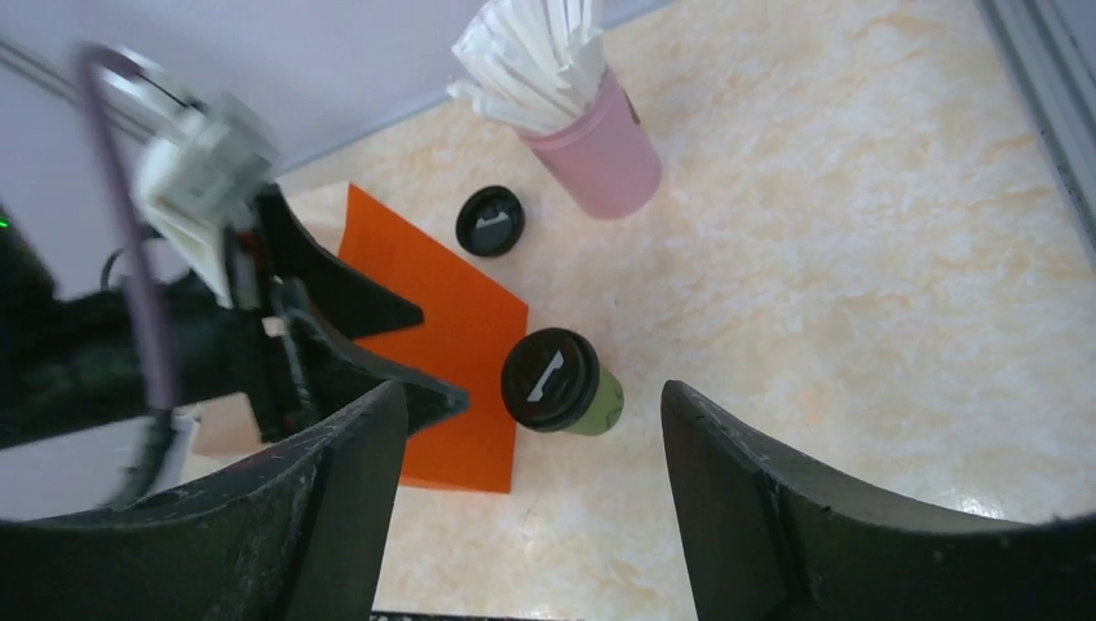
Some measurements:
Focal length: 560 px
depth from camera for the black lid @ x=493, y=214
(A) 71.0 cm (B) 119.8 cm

(A)

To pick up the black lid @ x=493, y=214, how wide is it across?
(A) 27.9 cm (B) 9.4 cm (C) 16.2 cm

(B)

